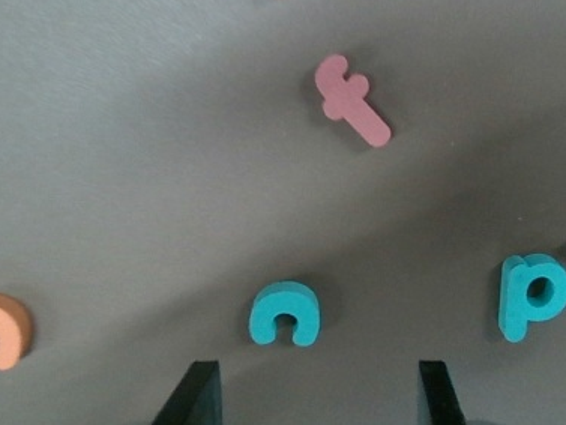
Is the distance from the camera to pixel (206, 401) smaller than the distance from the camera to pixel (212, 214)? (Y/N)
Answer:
Y
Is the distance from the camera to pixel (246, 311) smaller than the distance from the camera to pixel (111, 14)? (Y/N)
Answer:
N
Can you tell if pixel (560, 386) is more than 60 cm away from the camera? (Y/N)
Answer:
N
